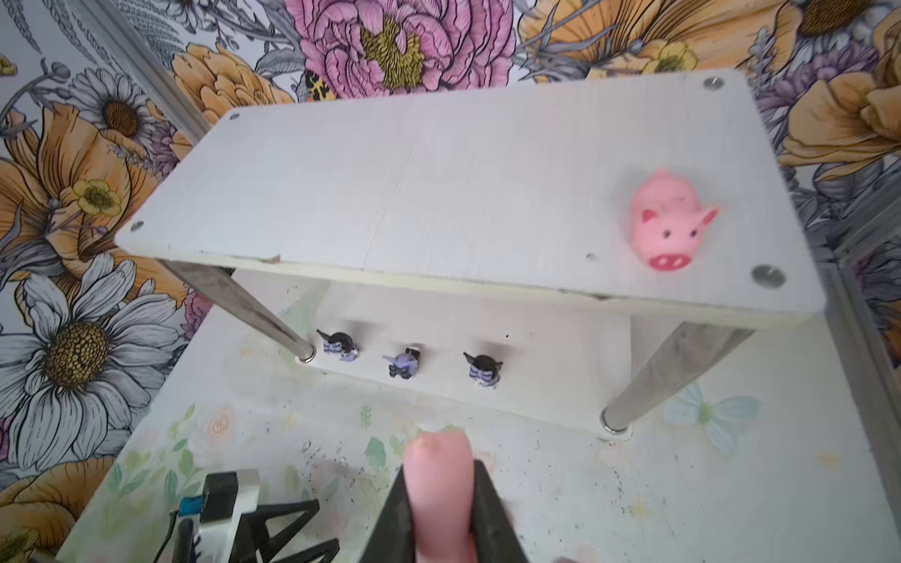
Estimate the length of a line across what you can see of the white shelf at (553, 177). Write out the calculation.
Real span ≈ 50.3 cm
Edge pixels: (204, 137), (792, 205)
Apparent span = √((792 − 204)² + (205 − 137)²) = 592 px
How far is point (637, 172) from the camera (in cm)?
20.1
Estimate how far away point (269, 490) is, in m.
0.493
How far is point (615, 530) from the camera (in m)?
0.388
